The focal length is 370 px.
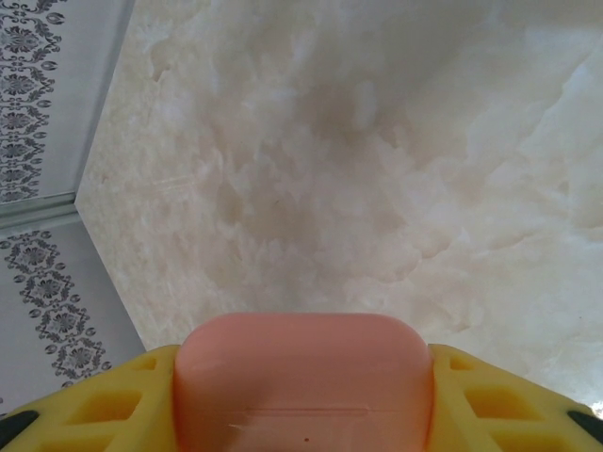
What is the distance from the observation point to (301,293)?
0.29 metres

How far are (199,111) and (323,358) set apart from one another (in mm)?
282

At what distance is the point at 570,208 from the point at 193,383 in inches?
6.54

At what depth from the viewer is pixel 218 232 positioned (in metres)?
0.34

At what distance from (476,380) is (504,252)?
12.8 cm

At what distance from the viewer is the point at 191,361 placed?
0.07 meters

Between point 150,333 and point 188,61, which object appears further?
point 150,333

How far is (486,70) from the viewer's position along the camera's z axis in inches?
6.47

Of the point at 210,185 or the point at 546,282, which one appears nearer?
the point at 546,282

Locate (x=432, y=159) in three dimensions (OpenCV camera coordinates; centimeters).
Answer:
(6.8, -3.7, 19.2)

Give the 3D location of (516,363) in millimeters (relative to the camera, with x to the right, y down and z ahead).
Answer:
(112, 69, 191)

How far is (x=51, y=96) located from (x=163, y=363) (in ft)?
1.53

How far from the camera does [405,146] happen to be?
199 millimetres

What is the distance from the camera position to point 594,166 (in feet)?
0.49

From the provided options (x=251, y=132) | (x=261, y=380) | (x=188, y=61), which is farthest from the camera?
(x=188, y=61)

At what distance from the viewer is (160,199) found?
39.4 centimetres

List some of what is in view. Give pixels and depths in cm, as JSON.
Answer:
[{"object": "charging case", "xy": [303, 377], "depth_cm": 7.2}]

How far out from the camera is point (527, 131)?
16.1 cm
